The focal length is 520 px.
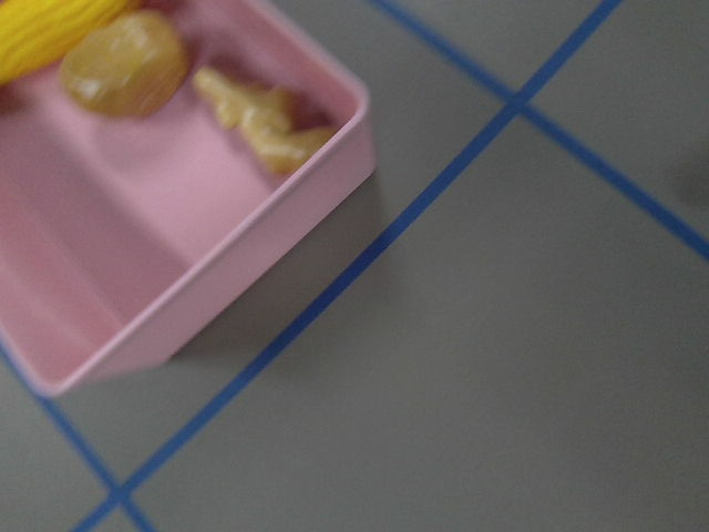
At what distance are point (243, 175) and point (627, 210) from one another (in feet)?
0.837

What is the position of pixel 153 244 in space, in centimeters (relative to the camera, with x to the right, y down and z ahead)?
(-14.5, -1.8, 37.1)

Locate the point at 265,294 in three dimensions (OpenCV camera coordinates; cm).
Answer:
(-6.2, 1.7, 35.6)

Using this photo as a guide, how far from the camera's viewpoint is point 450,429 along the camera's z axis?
0.325 m

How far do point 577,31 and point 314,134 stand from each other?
0.617 feet

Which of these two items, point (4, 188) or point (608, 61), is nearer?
point (608, 61)

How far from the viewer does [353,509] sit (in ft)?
1.082

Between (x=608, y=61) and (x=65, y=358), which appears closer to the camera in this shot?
(x=65, y=358)

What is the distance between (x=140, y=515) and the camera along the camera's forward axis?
1.159ft

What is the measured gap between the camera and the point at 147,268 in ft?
1.213

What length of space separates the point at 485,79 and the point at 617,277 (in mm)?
155

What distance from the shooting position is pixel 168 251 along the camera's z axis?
1.209 ft

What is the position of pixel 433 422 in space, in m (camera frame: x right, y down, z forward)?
(0.050, 0.098, 0.328)

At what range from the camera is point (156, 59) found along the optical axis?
1.161 ft

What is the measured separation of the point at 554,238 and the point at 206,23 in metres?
0.291

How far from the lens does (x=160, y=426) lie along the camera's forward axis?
0.358 metres

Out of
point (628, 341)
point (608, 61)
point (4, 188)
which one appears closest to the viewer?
point (628, 341)

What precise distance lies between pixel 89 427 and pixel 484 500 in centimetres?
27.6

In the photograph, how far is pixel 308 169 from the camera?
0.853ft

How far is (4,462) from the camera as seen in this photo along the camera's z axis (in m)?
0.375

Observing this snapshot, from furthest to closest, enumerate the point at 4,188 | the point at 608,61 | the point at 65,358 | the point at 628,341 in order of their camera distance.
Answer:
1. the point at 4,188
2. the point at 608,61
3. the point at 628,341
4. the point at 65,358

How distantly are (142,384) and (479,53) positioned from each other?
32.7cm
